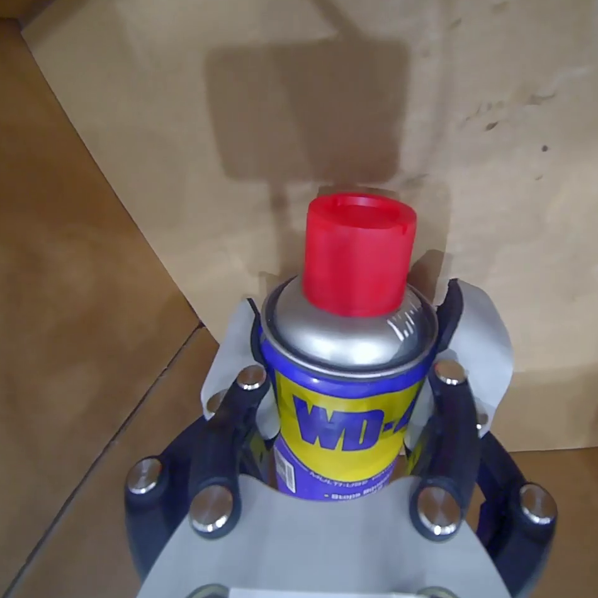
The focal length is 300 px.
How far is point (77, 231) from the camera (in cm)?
11.2
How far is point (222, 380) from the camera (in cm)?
9.3
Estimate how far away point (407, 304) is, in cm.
9.7
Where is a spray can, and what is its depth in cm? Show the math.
Pixel: (347, 333)
Endpoints: (261, 346), (434, 346)
Apparent span = 434 - 261 = 173 px
True span ≈ 5.4 cm
Depth = focal length * true span / apparent span = 300 * 5.4 / 173 = 9.4 cm
